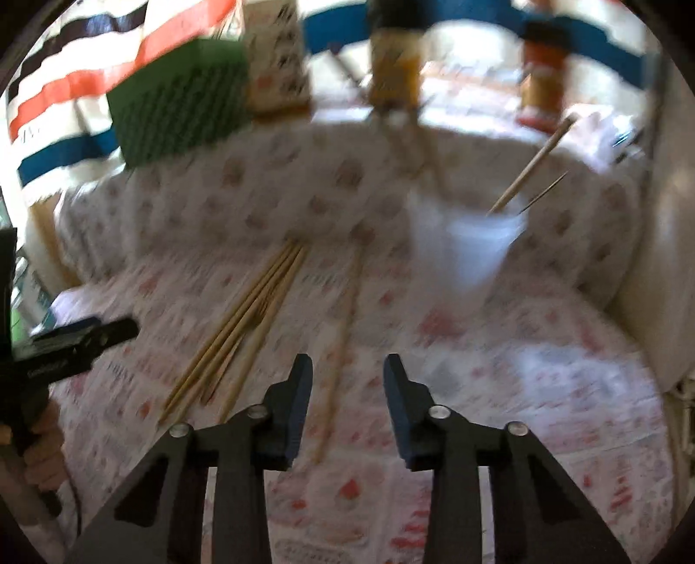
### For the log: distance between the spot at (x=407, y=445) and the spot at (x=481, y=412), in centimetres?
12.3 cm

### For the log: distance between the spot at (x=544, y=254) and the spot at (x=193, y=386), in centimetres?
40.4 cm

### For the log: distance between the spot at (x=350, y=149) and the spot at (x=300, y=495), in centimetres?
28.6 cm

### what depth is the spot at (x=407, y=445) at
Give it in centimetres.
7.0 cm

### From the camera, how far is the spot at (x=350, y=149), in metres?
0.234 m

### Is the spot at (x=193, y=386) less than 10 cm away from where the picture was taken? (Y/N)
N

